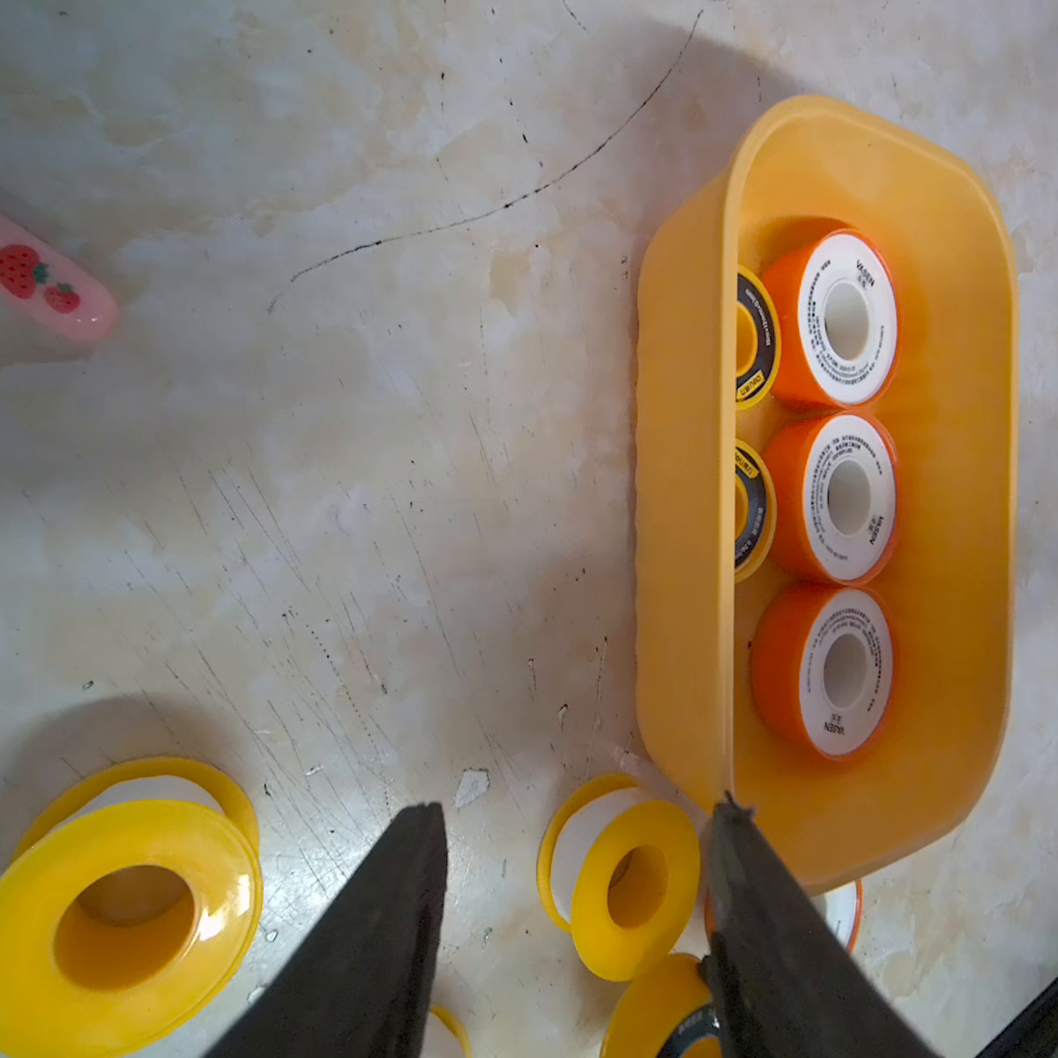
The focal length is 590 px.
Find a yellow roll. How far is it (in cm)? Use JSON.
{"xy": [112, 931], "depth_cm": 15.2}
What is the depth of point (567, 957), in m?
0.223
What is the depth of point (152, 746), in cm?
15.9
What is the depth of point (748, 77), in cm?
25.2
